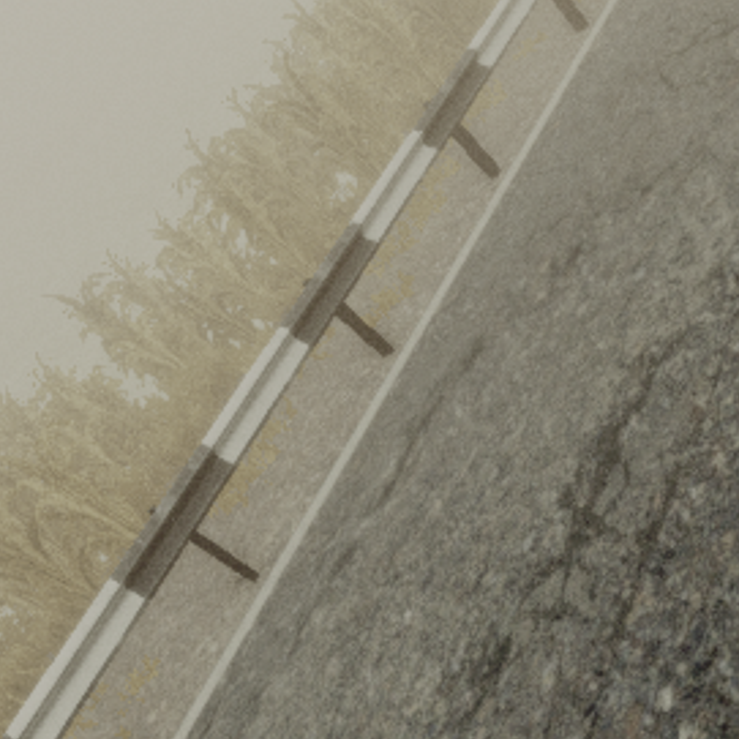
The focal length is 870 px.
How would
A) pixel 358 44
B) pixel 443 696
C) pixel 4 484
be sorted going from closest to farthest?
pixel 443 696, pixel 4 484, pixel 358 44

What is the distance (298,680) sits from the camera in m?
4.87

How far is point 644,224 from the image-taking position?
5110 mm

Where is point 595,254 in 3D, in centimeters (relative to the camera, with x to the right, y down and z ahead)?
(141, -72, 532)

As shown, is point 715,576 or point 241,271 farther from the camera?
point 241,271

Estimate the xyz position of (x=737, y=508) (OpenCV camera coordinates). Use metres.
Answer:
(1.46, 0.54, 3.39)

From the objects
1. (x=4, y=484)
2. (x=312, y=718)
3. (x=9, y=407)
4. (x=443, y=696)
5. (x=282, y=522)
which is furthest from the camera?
(x=9, y=407)

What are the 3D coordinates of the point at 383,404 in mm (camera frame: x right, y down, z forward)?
(112, 244, 6245)

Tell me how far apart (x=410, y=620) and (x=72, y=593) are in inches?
164

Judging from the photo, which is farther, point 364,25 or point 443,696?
point 364,25

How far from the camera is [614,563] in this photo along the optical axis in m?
3.68

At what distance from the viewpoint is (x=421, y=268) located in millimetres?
7662

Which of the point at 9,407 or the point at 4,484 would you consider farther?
the point at 9,407

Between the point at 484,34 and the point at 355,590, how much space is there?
4.84 metres

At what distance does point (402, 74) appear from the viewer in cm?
984

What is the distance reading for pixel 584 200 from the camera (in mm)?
5867

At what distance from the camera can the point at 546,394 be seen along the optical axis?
4.79 meters

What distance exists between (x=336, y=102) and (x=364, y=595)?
557cm

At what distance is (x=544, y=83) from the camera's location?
326 inches

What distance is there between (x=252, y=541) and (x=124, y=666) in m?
1.43

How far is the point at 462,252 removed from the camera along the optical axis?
691cm
